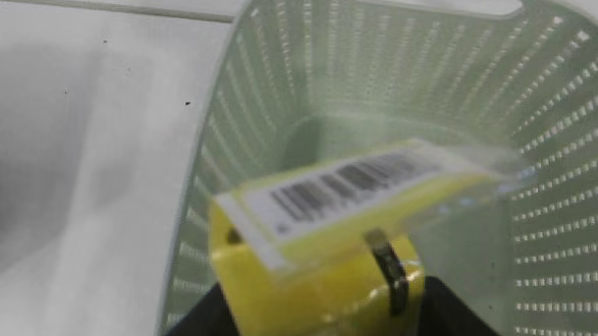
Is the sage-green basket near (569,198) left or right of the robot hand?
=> right
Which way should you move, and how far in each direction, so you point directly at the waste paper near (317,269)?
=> 0.1 centimetres to the left and 2.1 centimetres up
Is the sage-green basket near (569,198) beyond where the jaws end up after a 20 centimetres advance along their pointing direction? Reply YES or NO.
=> NO
